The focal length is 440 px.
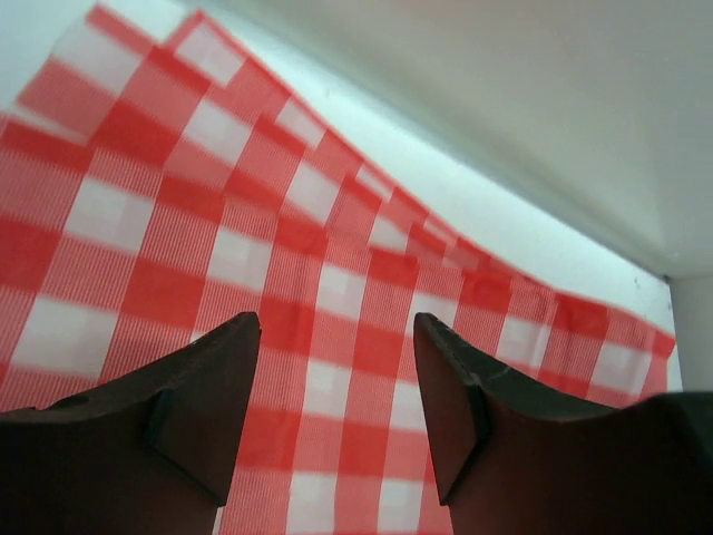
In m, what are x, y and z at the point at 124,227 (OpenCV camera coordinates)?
(-0.112, -0.022, 0.206)

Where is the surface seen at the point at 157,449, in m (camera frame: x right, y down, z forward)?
(-0.034, 0.029, 0.072)

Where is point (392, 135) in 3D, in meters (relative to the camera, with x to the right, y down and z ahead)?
(0.025, -0.106, 0.333)

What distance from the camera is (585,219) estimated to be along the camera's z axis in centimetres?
47.9

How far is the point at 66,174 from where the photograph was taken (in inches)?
7.76

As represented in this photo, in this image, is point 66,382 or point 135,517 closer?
point 135,517

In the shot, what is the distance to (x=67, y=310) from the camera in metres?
0.187

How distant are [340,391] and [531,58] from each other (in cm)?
24.3

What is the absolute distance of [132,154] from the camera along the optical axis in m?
0.215

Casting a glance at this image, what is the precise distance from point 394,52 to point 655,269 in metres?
0.495

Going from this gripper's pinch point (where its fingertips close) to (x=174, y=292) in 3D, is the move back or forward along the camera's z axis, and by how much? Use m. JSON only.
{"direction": "forward", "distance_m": 0.064}

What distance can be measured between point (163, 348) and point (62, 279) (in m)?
0.052

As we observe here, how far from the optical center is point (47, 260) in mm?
186

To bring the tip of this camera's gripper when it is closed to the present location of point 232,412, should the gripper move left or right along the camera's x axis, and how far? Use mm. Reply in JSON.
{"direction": "left", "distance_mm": 28}

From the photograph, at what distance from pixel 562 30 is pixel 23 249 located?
303mm

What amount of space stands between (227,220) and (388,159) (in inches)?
5.48

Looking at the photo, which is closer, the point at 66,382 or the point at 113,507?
the point at 113,507

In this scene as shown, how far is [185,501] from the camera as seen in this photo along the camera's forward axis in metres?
0.085

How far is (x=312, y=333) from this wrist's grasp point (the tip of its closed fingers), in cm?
10.8

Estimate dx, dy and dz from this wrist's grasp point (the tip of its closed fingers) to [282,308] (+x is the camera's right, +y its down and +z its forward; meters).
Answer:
(-0.038, 0.003, 0.097)

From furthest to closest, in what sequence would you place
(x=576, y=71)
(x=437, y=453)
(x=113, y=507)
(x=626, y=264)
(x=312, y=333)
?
(x=626, y=264) > (x=576, y=71) > (x=312, y=333) > (x=437, y=453) > (x=113, y=507)

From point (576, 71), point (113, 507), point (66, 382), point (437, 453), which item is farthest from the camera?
point (576, 71)

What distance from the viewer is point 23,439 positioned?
45 millimetres

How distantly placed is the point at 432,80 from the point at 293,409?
24.1cm

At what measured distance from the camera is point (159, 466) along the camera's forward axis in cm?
7.4

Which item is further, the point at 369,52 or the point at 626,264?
the point at 626,264

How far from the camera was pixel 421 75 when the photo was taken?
30.7 centimetres
